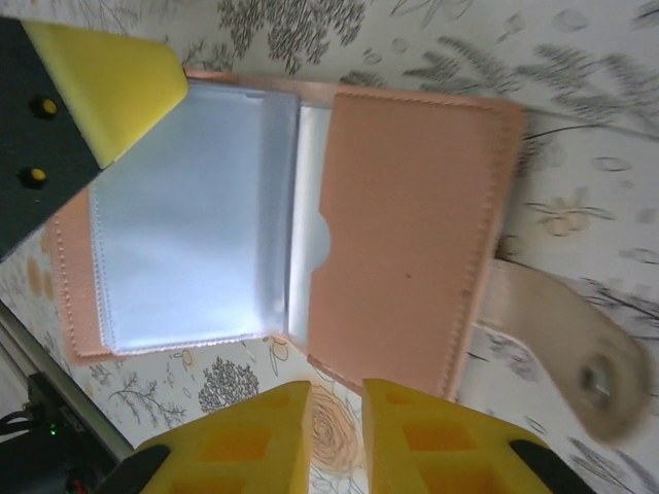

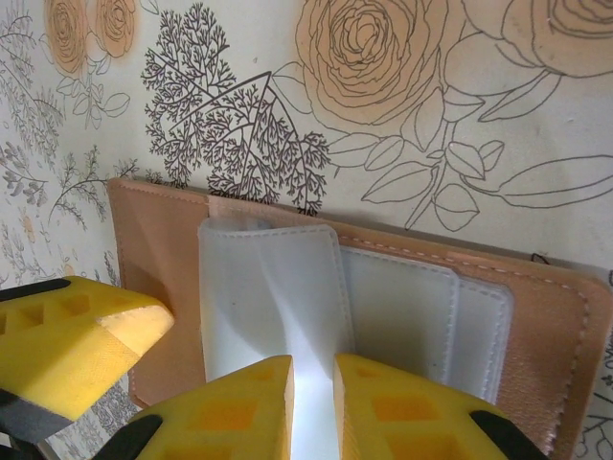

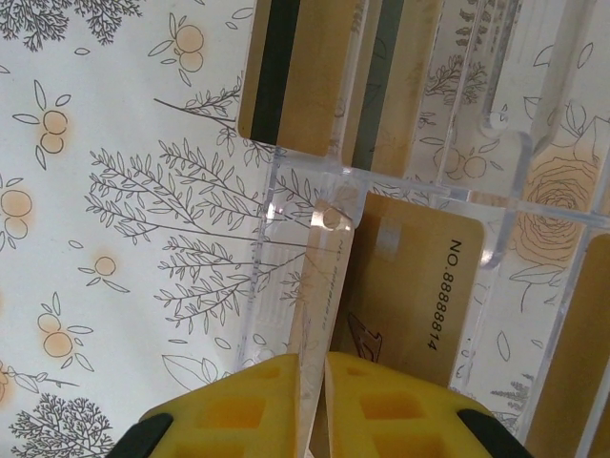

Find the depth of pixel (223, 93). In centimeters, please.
Roughly 13.8 cm
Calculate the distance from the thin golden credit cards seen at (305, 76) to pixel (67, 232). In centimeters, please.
Roughly 11.5 cm
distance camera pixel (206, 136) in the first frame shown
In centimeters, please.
Roughly 12.9 cm
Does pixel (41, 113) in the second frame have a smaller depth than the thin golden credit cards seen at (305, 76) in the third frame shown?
Nope
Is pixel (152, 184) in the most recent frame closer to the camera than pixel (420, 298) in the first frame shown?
Nope
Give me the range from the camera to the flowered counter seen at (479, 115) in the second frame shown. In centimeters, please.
Roughly 7.1 cm
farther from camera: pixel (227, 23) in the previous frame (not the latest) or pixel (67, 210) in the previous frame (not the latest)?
Pixel (67, 210) in the previous frame (not the latest)
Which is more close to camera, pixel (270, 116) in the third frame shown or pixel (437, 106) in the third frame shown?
Pixel (270, 116) in the third frame shown
